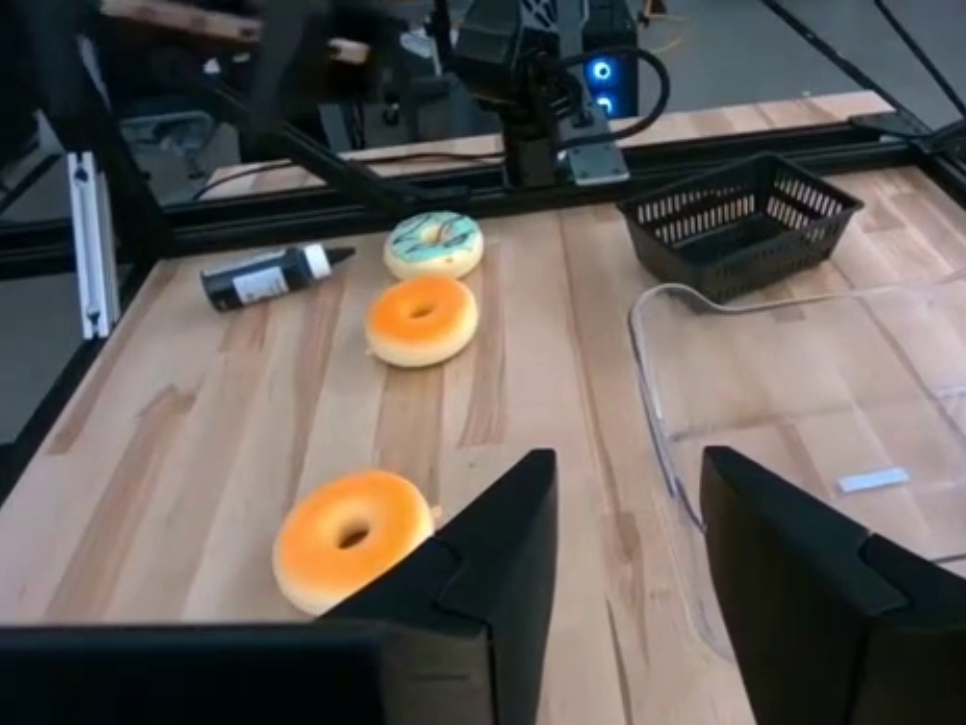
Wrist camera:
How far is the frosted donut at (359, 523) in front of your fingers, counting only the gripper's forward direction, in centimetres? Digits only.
21.4
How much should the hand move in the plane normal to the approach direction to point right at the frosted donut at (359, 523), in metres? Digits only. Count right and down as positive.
[-0.129, 0.148]
